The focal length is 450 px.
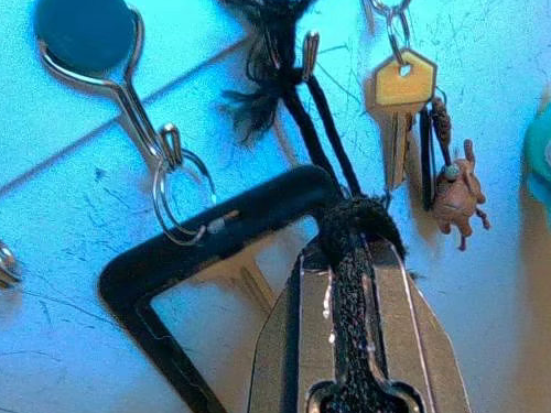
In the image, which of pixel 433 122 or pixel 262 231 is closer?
pixel 262 231

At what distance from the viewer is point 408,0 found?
0.467 feet

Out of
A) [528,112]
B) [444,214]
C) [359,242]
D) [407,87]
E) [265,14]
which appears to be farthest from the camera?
[528,112]

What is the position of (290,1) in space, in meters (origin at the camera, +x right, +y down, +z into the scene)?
(0.004, -0.052, 0.111)

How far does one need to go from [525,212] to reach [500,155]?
1.68 inches

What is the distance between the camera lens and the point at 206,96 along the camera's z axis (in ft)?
0.386

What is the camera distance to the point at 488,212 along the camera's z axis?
204 mm

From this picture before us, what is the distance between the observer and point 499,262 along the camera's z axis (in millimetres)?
221

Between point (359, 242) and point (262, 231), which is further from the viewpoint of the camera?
point (262, 231)

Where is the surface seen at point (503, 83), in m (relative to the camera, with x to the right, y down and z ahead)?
(0.100, -0.054, 0.190)

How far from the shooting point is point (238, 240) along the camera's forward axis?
121mm

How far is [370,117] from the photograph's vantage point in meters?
0.151

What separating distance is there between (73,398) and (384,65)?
13.5cm

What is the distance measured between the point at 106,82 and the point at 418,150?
0.385 feet

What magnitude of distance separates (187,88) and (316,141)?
40 millimetres

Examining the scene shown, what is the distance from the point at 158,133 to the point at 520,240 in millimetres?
198

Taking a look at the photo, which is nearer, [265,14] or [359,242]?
[359,242]

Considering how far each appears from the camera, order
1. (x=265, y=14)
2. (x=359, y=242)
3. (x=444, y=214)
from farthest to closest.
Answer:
(x=444, y=214) > (x=265, y=14) > (x=359, y=242)

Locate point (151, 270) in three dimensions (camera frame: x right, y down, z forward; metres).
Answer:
(-0.033, 0.017, 0.119)

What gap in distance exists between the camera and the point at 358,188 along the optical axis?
5.64 inches

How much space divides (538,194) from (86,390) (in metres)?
0.214

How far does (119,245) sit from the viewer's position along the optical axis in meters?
0.116

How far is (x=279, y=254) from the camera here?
0.464 feet
